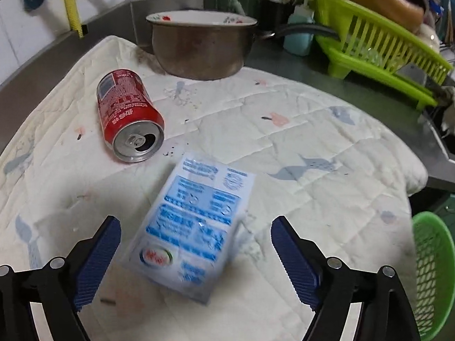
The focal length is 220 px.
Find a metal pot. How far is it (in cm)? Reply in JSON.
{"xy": [201, 44], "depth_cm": 27.5}
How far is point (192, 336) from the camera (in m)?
0.12
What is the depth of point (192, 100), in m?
0.29
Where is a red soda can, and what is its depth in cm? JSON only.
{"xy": [128, 115], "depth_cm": 19.0}
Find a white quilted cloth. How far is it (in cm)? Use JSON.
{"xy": [281, 159], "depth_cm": 22.7}
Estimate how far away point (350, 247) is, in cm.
15.8
